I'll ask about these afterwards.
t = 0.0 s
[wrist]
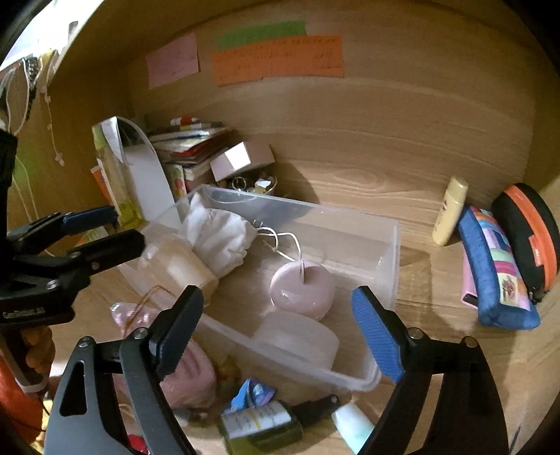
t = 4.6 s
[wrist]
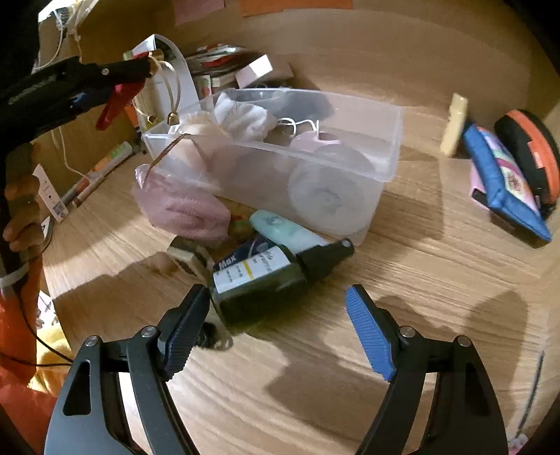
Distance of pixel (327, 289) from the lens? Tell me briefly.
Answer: The distance from the camera to pixel (327, 289) is 5.7 inches.
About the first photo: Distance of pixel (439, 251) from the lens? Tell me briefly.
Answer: The range from the camera to pixel (439, 251) is 9.7 inches.
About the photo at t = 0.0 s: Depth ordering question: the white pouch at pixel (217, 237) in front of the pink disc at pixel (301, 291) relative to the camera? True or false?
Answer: false
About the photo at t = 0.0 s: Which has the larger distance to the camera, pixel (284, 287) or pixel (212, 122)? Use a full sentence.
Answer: Between pixel (284, 287) and pixel (212, 122), the greater distance from the camera belongs to pixel (212, 122).
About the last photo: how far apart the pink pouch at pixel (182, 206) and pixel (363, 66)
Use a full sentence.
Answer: In the real scene, the pink pouch at pixel (182, 206) and pixel (363, 66) are separated by 13.3 inches, point to point.
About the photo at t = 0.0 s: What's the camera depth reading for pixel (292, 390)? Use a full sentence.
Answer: Seen from the camera, pixel (292, 390) lies at a depth of 5.7 inches.
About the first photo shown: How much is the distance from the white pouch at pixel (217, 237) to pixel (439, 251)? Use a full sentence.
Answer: The distance from the white pouch at pixel (217, 237) to pixel (439, 251) is 11.8 inches.
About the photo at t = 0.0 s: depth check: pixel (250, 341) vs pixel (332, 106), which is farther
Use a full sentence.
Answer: Of pixel (250, 341) and pixel (332, 106), the one sitting further away is pixel (332, 106).
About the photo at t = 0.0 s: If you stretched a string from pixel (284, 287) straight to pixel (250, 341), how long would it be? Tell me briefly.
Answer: The straight-line distance between pixel (284, 287) and pixel (250, 341) is 3.0 inches.
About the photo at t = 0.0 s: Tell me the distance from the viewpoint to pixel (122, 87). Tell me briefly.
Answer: The scene depth at pixel (122, 87) is 12.4 inches.
